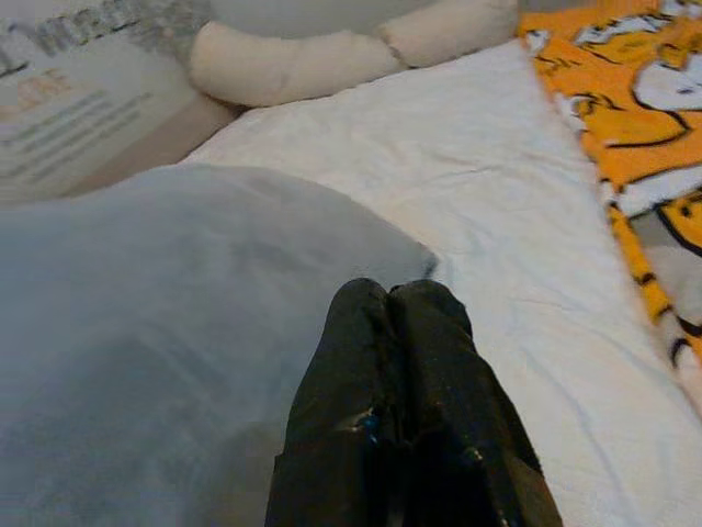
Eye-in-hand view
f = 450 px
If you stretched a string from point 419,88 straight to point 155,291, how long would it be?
0.743 m.

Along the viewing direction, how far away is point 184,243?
0.223 m.

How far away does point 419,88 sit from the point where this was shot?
0.822 m.

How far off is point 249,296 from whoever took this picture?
0.228 m.

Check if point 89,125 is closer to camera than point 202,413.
Nope.

